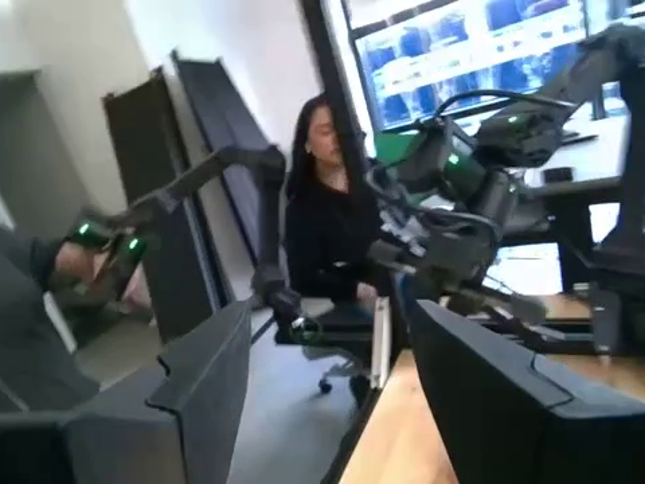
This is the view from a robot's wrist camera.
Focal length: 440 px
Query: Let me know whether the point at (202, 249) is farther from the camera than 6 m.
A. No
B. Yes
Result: A. No
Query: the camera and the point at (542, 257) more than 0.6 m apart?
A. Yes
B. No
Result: A. Yes
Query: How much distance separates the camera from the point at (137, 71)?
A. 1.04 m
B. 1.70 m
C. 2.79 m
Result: C. 2.79 m
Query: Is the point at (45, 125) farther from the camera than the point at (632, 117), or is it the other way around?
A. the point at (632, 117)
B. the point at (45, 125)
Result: B. the point at (45, 125)
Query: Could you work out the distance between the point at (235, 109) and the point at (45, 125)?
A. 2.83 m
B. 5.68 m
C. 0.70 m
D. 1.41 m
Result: D. 1.41 m
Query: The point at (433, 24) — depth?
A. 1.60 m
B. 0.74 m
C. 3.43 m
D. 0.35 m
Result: C. 3.43 m
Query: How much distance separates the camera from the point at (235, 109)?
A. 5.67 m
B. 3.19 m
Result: B. 3.19 m
